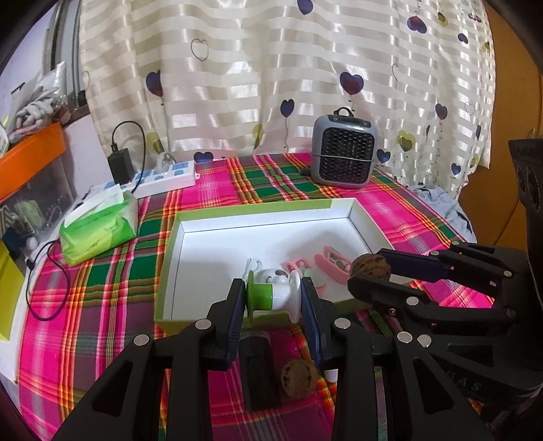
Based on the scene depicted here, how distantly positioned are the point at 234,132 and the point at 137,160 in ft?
0.78

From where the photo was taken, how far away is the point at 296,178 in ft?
1.30

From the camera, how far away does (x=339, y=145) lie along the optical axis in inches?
12.58

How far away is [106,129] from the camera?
306mm

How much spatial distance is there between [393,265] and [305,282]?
7.4 centimetres

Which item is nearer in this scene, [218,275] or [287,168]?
[218,275]

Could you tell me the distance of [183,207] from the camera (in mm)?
315

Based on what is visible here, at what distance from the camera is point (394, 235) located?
271mm

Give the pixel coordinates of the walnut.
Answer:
(371,267)

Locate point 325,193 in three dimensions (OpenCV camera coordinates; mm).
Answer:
(96, -66, 360)

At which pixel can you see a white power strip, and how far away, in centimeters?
(163, 176), 35.2 centimeters

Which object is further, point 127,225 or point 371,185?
point 371,185

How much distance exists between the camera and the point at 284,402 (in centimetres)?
12.1

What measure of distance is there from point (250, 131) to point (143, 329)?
43.6cm

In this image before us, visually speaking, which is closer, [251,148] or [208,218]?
[208,218]

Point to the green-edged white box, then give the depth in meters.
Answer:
(258, 212), 0.264 meters

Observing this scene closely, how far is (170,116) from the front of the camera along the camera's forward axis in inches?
13.66

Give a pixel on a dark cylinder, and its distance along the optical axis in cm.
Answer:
(256,360), 13.3 cm

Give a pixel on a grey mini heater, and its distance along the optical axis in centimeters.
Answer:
[343, 154], 32.8 centimeters

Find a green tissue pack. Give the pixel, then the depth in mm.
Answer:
[98,227], 221 mm

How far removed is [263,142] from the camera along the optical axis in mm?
467

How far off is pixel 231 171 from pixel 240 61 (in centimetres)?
24.7

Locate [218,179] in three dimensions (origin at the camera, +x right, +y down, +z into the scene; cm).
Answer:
(-10.4, -10.0, 39.2)
